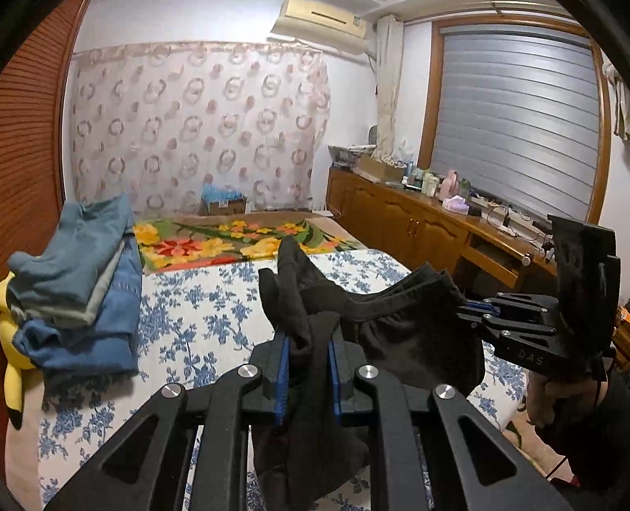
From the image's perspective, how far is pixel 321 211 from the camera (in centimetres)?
228.5

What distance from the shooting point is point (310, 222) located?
146.6cm

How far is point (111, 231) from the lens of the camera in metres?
0.23

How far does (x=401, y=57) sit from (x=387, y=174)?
3.916 feet

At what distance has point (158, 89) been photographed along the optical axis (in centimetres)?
132.0

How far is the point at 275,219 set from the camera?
56.28 inches

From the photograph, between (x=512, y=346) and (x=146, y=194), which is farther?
(x=146, y=194)

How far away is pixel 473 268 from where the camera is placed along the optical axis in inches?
49.62

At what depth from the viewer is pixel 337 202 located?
7.110 ft

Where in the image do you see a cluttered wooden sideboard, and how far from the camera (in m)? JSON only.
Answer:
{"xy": [429, 216], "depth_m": 1.361}

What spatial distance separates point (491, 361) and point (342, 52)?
249.0 centimetres

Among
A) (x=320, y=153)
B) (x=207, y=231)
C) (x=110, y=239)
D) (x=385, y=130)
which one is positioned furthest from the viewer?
(x=320, y=153)

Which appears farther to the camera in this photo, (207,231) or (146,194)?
(146,194)

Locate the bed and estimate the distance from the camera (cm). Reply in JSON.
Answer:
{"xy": [201, 315], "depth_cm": 31.7}

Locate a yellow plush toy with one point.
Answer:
(14, 382)

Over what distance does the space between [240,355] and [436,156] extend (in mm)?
1981

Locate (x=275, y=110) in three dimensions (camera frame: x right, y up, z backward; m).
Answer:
(-0.318, 1.187, -1.791)

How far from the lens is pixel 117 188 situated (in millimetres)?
1499

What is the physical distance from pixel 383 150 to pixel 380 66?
2.708 ft

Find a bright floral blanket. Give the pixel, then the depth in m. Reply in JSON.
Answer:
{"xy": [233, 241], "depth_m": 1.127}

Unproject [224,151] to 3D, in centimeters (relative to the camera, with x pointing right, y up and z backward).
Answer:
(-71.1, 82.9, -178.3)
